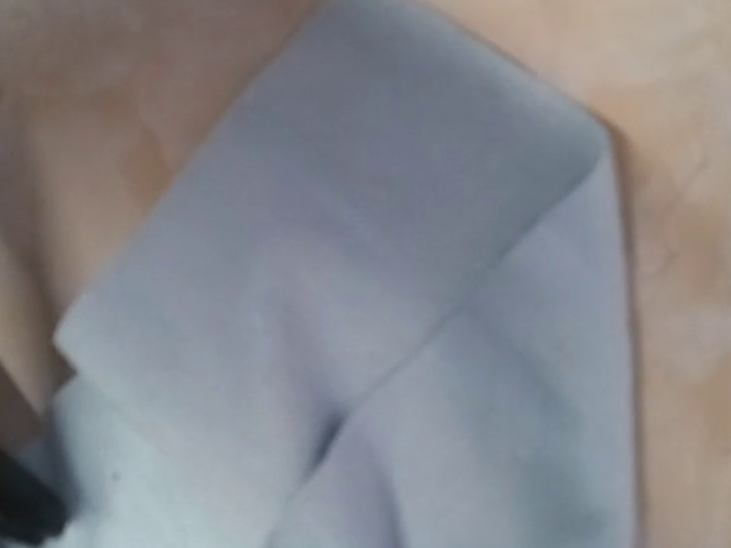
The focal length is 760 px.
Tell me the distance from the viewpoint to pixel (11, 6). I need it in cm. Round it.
13 cm.
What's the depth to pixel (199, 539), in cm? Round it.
11 cm.
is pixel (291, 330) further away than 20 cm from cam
No.
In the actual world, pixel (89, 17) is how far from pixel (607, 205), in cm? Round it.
9 cm.
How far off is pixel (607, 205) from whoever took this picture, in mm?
95 mm.
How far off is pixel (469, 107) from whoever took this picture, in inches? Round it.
4 in.
